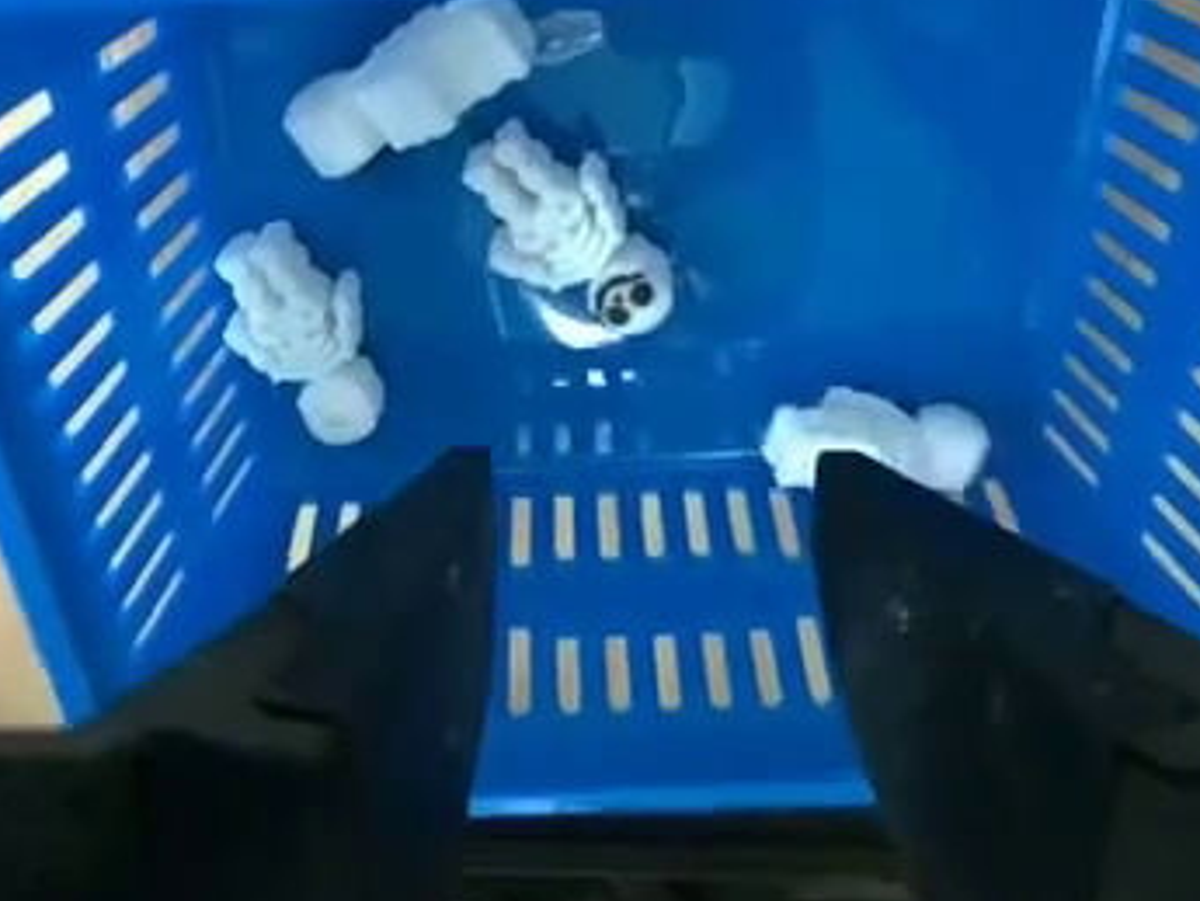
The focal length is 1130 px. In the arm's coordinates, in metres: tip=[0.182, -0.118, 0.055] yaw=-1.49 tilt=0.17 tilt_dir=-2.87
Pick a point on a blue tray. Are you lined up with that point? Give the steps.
Blue tray: pixel (1173, 193)
Where the gripper would land: (618, 253)
Offset right in the picture ≈ 0.070 m
Offset up in the picture ≈ 0.011 m
Picture right, in the arm's axes = (cos(yaw), sin(yaw)) = (cos(-1.49), sin(-1.49)) = (0.081, -0.997)
Picture up, in the arm's axes = (-sin(yaw), cos(yaw)) = (0.997, 0.081)
Move = offset right * picture right + offset up * picture up = 0.070 * (0.081, -0.997) + 0.011 * (0.997, 0.081) = (0.017, -0.069) m
Goal = tip + move = (0.182, -0.118) + (0.017, -0.069) = (0.199, -0.187) m
Distance to move = sqrt(0.017^2 + (-0.069)^2) = 0.071 m
Lined up (within 0.02 m)? 0.071 >= 0.02, so no
